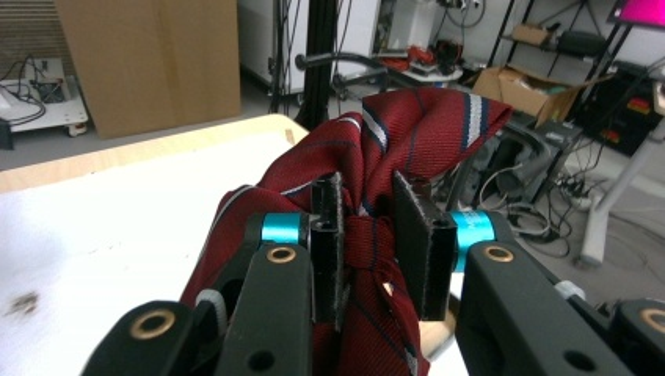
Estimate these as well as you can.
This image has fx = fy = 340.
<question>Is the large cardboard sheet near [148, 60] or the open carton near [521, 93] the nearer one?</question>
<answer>The large cardboard sheet, it seems.</answer>
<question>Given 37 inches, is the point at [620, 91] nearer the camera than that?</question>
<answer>no</answer>
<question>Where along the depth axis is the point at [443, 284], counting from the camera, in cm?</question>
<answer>The point at [443, 284] sits about 8.0 centimetres away.</answer>
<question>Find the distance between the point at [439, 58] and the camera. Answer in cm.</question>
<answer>298.8 centimetres, roughly.</answer>
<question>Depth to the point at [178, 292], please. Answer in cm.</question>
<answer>The camera is 30.7 centimetres from the point at [178, 292].</answer>
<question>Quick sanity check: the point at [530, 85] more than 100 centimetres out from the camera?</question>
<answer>yes</answer>
